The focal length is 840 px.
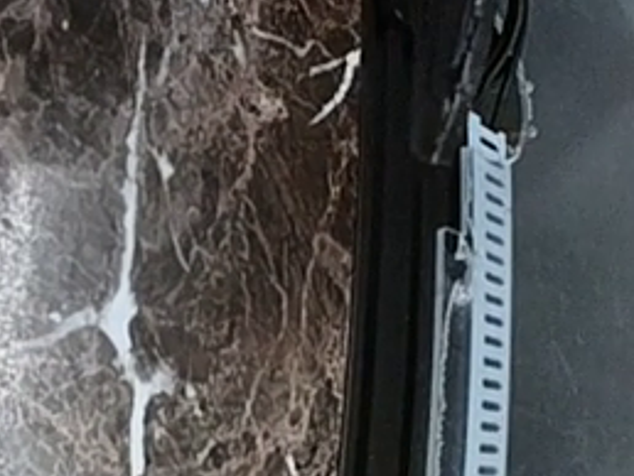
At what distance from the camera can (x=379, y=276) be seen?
371 millimetres

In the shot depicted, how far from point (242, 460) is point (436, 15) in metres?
0.223

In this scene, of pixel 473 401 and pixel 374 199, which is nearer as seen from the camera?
pixel 374 199

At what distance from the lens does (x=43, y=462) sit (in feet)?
0.781

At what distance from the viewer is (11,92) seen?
0.250 metres

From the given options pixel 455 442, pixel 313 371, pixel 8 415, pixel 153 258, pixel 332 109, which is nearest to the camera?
pixel 8 415

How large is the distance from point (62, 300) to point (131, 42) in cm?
9.8

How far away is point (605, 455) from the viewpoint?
511mm

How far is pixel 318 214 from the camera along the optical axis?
1.136ft

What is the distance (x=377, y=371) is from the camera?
0.359m

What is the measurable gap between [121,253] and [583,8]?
0.473m

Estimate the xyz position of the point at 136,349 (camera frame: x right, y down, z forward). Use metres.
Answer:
(-0.058, 0.037, 0.270)

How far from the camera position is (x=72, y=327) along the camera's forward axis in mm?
254

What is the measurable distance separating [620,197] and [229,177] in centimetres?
37.8

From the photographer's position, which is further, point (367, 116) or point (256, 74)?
point (367, 116)

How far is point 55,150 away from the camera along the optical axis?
258 mm

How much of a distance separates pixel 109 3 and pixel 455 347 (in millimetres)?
225

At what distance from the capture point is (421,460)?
371 millimetres

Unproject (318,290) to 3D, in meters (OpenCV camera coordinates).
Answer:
(0.001, 0.021, 0.340)

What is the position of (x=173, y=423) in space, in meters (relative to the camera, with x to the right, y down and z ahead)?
(-0.047, 0.063, 0.276)

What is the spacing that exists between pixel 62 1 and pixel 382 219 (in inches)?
6.85

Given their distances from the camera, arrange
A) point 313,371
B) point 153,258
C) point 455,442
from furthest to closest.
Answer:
point 455,442 > point 313,371 > point 153,258

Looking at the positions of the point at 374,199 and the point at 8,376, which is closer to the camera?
the point at 8,376
